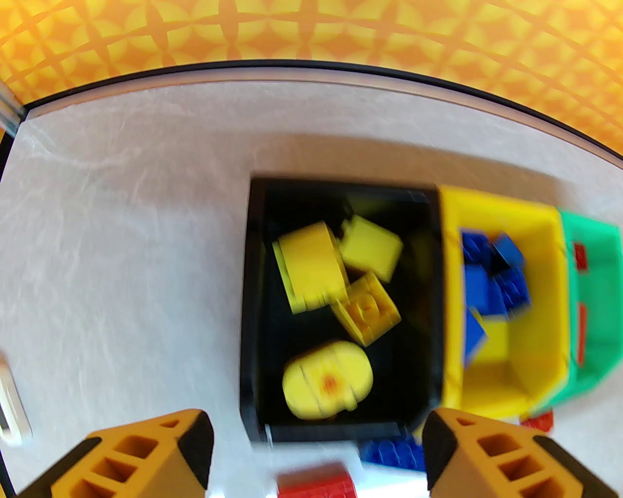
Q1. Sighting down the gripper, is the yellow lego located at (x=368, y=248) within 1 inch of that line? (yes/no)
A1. no

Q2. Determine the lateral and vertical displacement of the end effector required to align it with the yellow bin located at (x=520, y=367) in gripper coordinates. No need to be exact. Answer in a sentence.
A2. Move 8 inches right and 4 inches down.

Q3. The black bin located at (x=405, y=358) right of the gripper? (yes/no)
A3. yes

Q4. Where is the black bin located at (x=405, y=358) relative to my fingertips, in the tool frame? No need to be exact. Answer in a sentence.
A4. Move 3 inches right, 3 inches down and 4 inches forward.

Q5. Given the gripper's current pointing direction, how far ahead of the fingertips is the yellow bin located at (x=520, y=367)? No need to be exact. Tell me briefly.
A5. Roughly 4 inches.

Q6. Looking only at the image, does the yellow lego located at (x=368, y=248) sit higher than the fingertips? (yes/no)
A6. Yes.

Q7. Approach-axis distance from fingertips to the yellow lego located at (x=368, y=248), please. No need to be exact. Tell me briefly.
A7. Around 6 inches to go.

